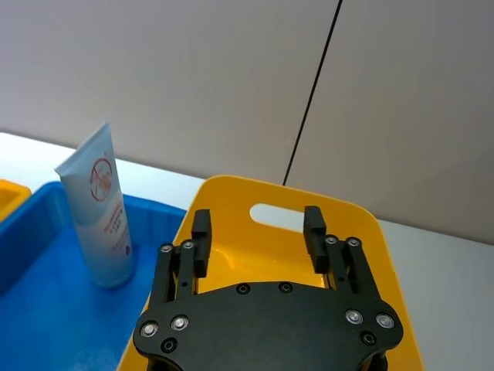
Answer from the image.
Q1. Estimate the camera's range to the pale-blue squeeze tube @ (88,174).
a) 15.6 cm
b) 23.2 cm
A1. b) 23.2 cm

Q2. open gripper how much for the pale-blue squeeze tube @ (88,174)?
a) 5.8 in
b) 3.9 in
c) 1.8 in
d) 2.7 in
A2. c) 1.8 in

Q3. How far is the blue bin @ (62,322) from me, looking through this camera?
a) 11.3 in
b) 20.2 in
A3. a) 11.3 in

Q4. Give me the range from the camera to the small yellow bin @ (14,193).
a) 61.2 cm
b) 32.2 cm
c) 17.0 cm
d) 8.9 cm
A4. b) 32.2 cm

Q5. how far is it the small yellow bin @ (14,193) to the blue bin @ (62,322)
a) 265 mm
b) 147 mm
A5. b) 147 mm

